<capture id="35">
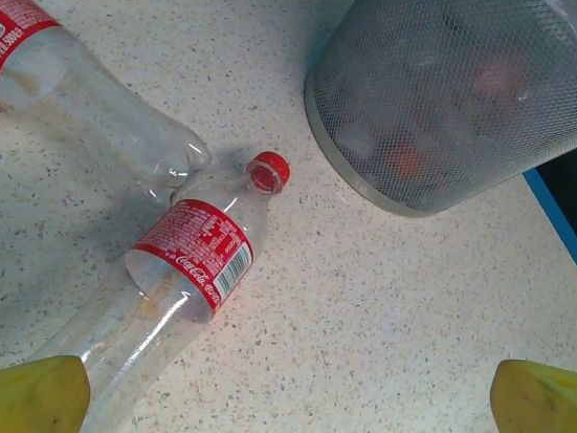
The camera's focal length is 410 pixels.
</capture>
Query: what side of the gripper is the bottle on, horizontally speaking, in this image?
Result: Left
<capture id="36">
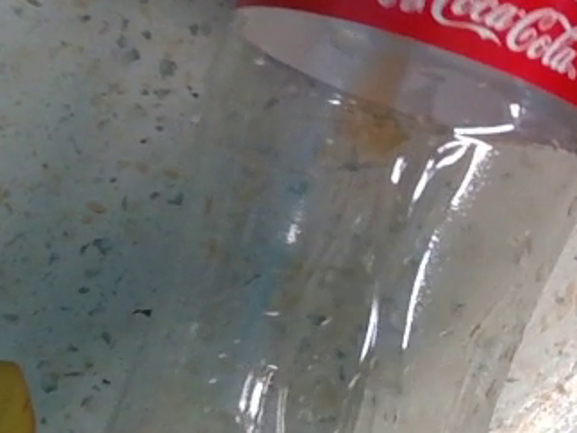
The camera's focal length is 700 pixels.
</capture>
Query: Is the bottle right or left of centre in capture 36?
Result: Right
